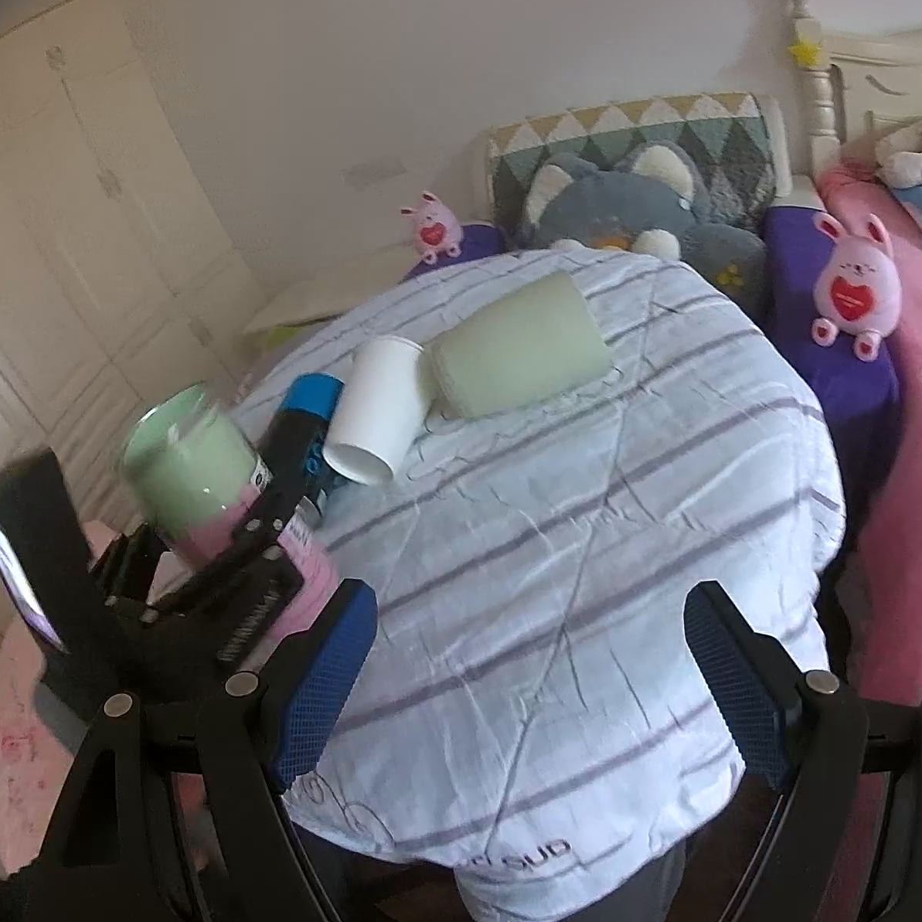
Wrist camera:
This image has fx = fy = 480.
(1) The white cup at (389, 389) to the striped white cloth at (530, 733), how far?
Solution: About 22.8 cm
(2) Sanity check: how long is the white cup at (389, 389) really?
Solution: About 10.5 cm
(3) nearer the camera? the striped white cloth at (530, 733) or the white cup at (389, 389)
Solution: The striped white cloth
